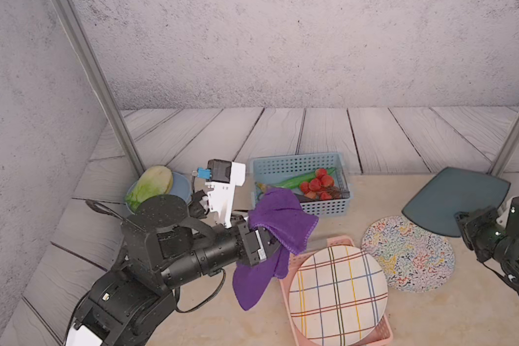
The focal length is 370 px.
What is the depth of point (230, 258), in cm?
50.8
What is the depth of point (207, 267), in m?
0.475
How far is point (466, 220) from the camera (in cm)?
68.3
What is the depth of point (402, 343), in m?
0.881
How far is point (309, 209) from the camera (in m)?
1.081
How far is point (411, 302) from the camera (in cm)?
94.9
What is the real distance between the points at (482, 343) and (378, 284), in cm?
28.5
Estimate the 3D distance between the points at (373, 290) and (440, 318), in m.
0.195
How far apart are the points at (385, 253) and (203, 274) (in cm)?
65.9
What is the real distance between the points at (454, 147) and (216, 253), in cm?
96.7
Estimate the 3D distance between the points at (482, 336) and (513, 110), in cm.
65.6
